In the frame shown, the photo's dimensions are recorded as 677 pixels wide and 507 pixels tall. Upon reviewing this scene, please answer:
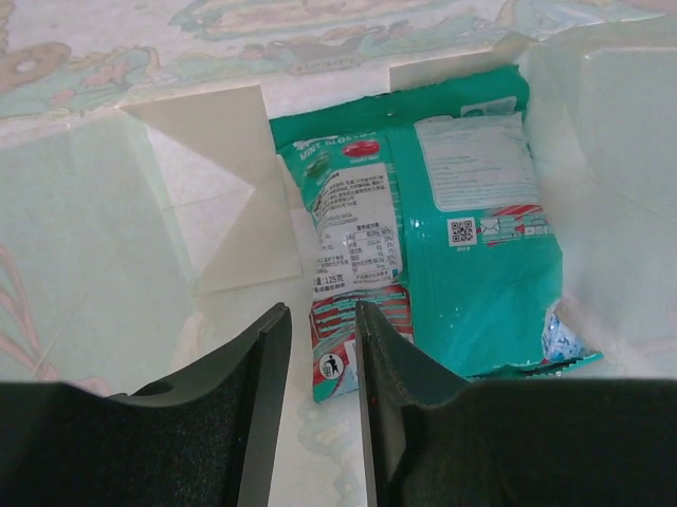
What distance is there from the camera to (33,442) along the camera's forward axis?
31mm

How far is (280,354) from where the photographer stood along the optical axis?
0.126 m

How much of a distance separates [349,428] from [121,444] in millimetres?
187

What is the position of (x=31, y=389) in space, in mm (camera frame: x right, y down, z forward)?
(-25, 11, 33)

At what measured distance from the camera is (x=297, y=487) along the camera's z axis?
0.679 feet

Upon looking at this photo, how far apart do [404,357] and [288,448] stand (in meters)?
0.150

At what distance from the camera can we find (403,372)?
0.083 metres

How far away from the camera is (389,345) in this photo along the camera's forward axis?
9.8 cm

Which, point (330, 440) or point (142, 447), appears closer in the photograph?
point (142, 447)

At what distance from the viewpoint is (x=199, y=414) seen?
55mm

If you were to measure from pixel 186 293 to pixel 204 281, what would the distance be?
1.2 centimetres

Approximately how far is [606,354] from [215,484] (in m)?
0.224

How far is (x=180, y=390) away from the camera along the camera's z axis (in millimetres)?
72

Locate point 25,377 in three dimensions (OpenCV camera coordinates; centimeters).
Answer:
(-17.7, 6.6, 22.9)

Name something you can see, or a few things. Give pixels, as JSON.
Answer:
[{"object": "teal packet", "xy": [455, 243]}]

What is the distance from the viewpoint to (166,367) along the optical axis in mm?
232

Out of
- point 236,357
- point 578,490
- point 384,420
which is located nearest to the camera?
point 578,490

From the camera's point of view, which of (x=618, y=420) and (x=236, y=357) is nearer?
(x=618, y=420)
